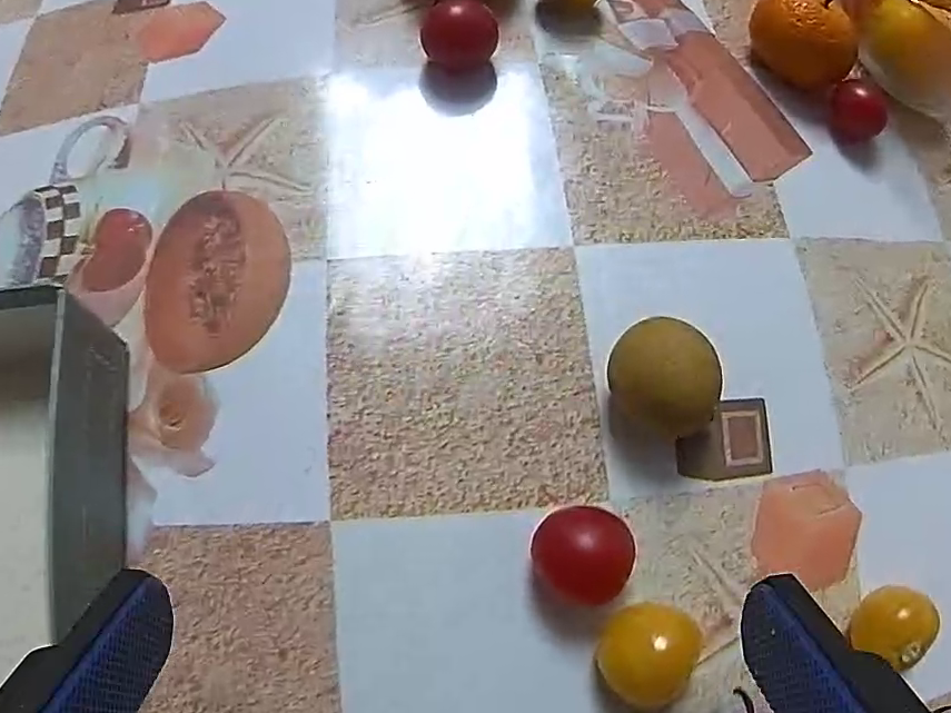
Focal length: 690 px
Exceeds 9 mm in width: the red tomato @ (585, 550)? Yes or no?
yes
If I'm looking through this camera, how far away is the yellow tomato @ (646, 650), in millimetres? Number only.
126
